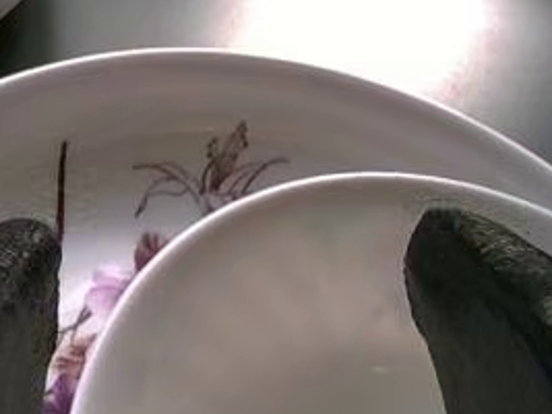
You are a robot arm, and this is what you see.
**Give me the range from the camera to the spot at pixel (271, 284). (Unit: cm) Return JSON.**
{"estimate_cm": 16.7}

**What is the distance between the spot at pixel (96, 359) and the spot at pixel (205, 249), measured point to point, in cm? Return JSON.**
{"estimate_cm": 2.8}

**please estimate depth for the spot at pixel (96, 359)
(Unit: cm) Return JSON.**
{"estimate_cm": 13.4}

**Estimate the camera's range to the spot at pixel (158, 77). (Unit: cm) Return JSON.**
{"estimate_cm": 20.9}

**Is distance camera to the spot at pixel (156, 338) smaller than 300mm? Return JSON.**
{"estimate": true}

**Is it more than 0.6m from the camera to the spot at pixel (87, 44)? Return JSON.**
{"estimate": false}

